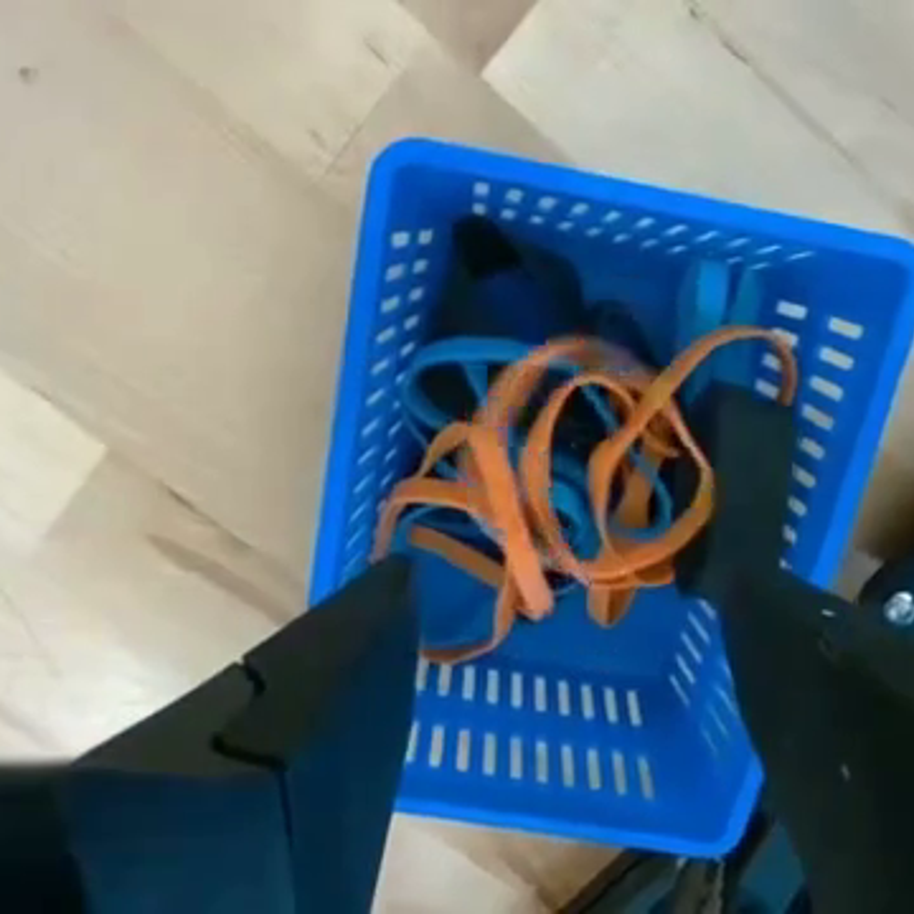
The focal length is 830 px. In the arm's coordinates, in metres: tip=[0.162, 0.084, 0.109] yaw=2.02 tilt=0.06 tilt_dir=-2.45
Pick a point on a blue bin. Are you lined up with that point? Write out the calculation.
Blue bin: pixel (534, 696)
Going straight down, the gripper lands at: (556, 427)
Gap right in the image ≈ -0.002 m
Gap up in the image ≈ -0.090 m
Image right, in the arm's axes = (cos(yaw), sin(yaw)) = (cos(2.02), sin(2.02)) = (-0.434, 0.901)
Image up, in the arm's axes = (-sin(yaw), cos(yaw)) = (-0.901, -0.434)
Move = gap right * image right + gap up * image up = -0.002 * (-0.434, 0.901) + (-0.090) * (-0.901, -0.434) = (0.082, 0.037) m
New position = tip + move = (0.162, 0.084) + (0.082, 0.037) = (0.244, 0.121) m
Distance to move = sqrt(0.082^2 + 0.037^2) = 0.090 m
Lined up (within 0.02 m)? 0.090 >= 0.02, so no
